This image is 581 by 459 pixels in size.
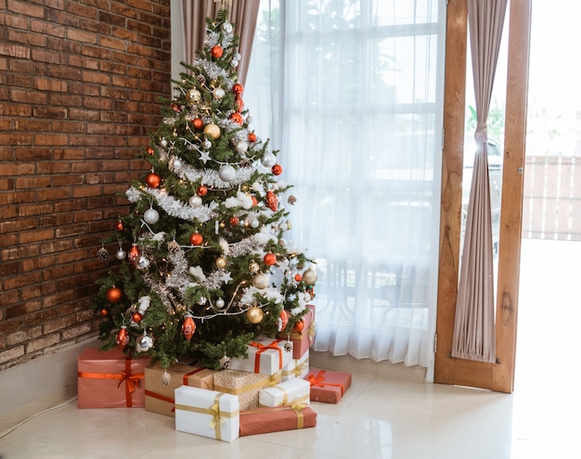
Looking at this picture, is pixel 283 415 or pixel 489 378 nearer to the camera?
pixel 283 415

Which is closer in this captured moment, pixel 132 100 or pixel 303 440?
pixel 303 440

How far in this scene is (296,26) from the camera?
3.45 metres

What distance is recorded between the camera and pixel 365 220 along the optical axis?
3.42m

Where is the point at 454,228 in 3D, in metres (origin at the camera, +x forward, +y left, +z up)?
(3.29, -0.89, 0.01)

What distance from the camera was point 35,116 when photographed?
294 cm

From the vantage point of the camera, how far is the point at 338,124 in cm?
343

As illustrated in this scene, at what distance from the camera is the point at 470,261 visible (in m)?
3.23

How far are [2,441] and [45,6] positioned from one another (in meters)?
2.05

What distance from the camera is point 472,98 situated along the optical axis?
3238 mm

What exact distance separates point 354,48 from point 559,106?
4.26ft

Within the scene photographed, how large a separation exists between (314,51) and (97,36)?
46.6 inches

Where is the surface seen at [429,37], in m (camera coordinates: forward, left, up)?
(3.22, -0.74, 1.02)

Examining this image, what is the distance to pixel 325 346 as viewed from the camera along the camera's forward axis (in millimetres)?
3600

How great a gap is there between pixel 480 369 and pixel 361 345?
662mm

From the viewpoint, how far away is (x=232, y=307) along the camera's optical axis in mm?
2988

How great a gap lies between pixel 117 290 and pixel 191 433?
785mm

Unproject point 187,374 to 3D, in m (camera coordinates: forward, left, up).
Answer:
(2.85, 0.49, -0.68)

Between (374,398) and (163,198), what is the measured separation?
1510 millimetres

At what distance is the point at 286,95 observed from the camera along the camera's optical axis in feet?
11.5

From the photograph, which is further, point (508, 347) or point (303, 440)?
point (508, 347)
